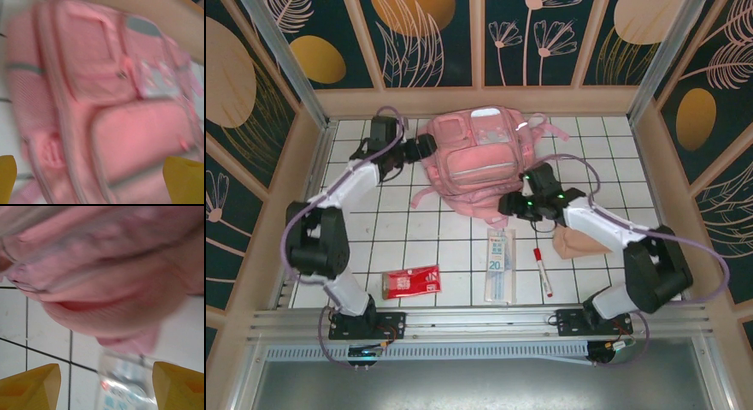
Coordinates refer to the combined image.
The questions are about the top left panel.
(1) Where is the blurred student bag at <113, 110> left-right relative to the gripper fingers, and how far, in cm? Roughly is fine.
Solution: 3 cm to the right
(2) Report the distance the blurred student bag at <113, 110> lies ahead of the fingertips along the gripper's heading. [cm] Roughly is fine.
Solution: 13 cm
